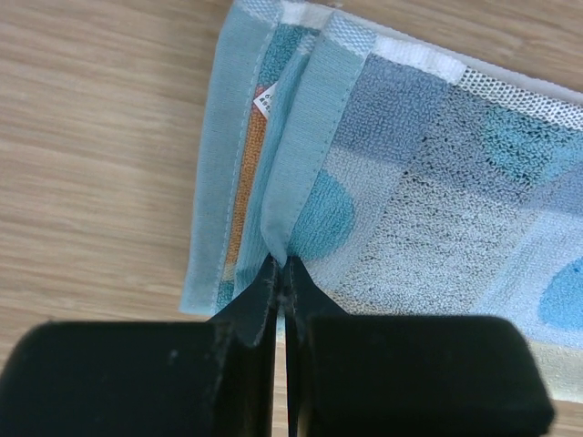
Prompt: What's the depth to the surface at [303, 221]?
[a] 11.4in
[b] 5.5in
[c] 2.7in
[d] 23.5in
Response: [b] 5.5in

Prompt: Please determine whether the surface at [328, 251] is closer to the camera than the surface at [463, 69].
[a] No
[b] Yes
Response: [a] No

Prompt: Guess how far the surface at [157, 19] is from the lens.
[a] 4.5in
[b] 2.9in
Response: [a] 4.5in

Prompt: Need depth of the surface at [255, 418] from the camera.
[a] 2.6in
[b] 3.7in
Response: [a] 2.6in

